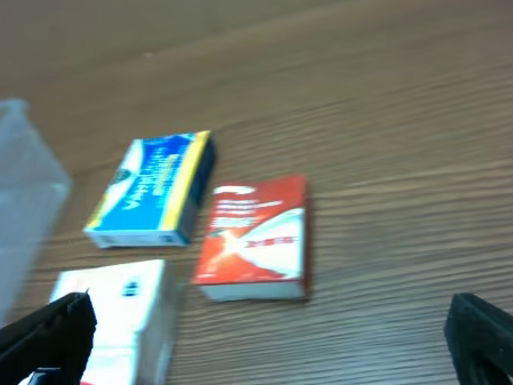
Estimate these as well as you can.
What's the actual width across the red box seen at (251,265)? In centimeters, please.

7.1 cm

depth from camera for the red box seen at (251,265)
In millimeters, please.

237 mm

